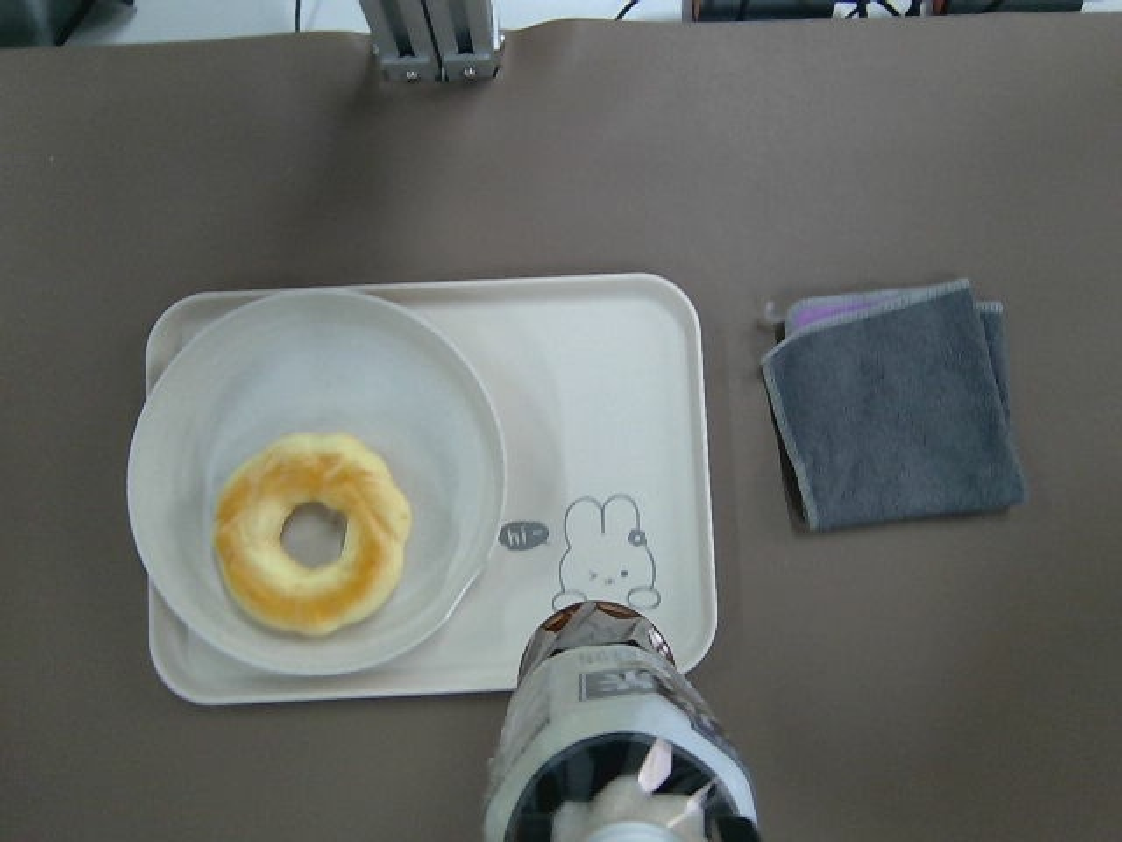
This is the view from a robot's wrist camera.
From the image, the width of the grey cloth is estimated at 5.2 inches.
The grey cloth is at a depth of 17.9 inches.
